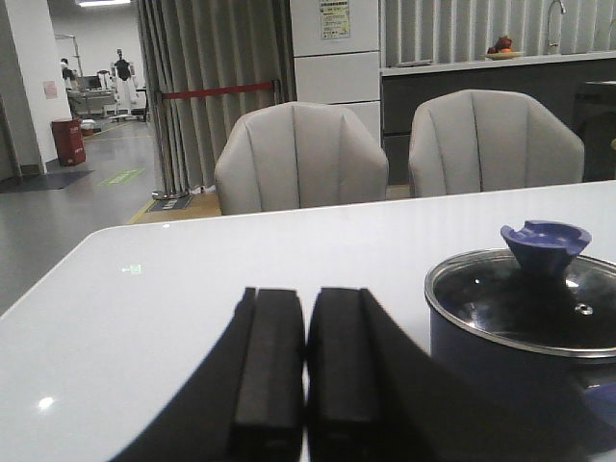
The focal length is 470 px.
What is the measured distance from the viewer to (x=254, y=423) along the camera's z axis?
0.075 meters

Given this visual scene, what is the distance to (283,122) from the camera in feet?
4.494

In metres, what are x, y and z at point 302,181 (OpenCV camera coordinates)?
(-0.017, -0.088, 1.383)

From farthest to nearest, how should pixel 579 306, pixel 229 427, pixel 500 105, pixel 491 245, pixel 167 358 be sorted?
pixel 500 105
pixel 491 245
pixel 167 358
pixel 579 306
pixel 229 427

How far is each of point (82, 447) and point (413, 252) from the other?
475mm

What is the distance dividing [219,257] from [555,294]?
1.610ft

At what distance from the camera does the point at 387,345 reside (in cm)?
9.2

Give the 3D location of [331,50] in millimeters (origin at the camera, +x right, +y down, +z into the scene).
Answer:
(144, -1009, 2985)

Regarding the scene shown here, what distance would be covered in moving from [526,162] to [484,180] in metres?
0.119

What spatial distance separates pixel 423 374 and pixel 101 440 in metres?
0.378

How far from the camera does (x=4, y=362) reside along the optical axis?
1.605 ft

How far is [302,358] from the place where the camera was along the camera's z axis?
0.096m

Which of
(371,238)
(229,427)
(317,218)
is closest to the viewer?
(229,427)

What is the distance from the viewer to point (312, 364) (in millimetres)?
97

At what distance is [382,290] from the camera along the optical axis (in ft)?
1.920

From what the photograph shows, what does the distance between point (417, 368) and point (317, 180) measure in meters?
1.292

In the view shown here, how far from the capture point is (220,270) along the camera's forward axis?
0.674m

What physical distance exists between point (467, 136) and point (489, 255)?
1.019 meters

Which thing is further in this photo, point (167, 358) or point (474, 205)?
point (474, 205)

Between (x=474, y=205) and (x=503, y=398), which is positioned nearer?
(x=503, y=398)

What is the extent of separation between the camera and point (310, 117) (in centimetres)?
137.1

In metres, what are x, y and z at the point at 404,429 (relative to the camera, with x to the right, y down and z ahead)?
(0.014, 0.033, 0.072)

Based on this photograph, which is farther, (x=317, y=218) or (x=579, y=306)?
(x=317, y=218)
